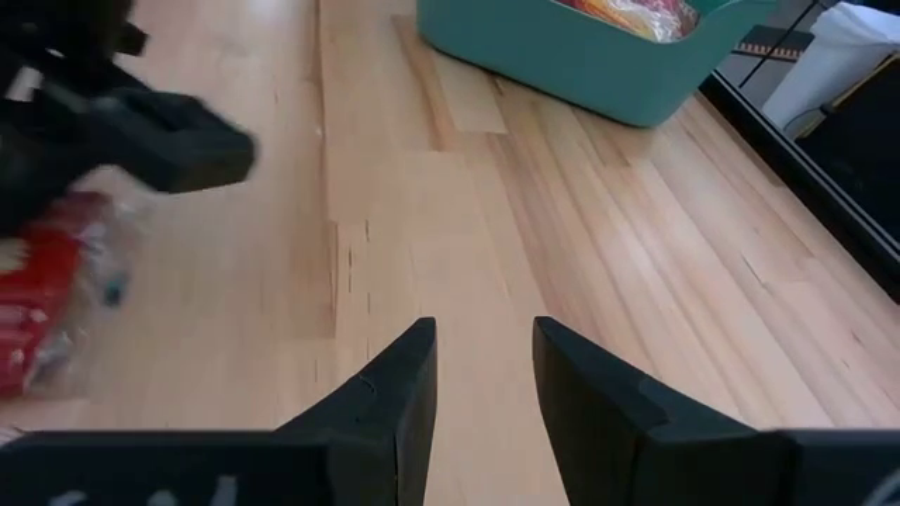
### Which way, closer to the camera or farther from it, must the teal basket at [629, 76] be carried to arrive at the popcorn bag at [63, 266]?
closer

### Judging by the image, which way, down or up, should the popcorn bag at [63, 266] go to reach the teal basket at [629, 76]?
up

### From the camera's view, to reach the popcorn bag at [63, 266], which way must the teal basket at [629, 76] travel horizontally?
left

